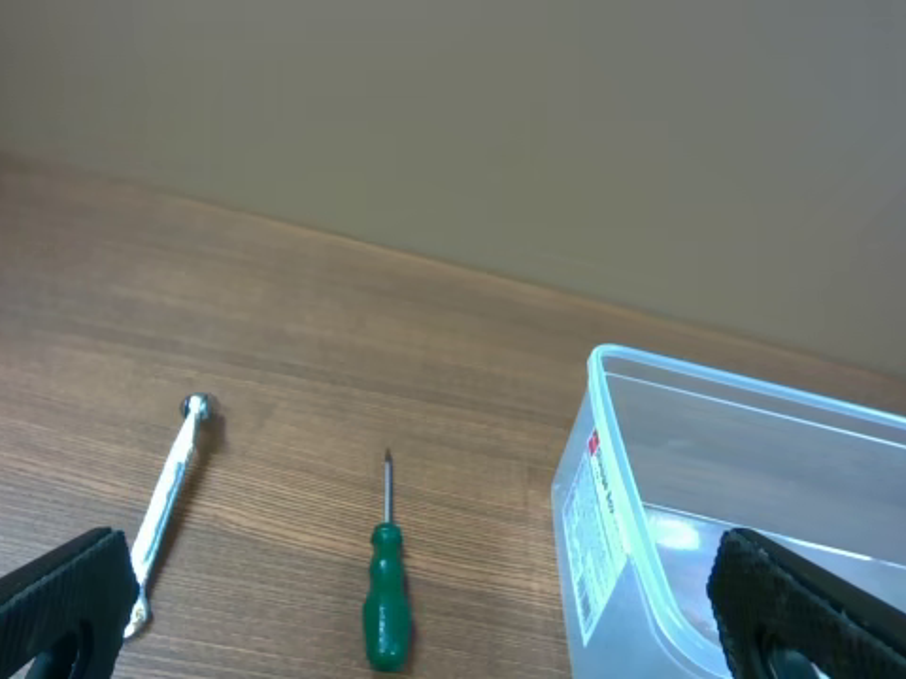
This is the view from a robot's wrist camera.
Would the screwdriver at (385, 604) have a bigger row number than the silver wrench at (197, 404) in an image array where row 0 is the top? yes
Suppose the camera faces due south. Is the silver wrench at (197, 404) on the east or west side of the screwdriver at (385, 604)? east
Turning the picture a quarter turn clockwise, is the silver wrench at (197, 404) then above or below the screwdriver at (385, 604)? above
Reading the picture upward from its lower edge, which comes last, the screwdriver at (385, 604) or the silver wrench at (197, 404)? the silver wrench
